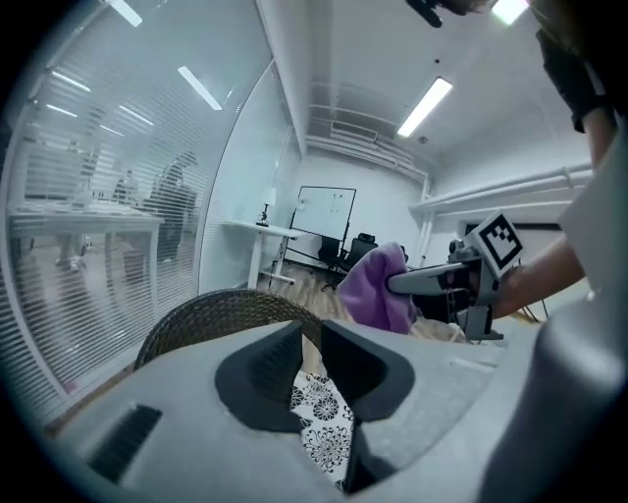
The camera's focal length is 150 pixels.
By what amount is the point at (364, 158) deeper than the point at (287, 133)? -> 1.02 m
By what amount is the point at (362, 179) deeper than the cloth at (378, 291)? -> 2.88 m
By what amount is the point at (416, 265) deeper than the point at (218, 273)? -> 1.85 m
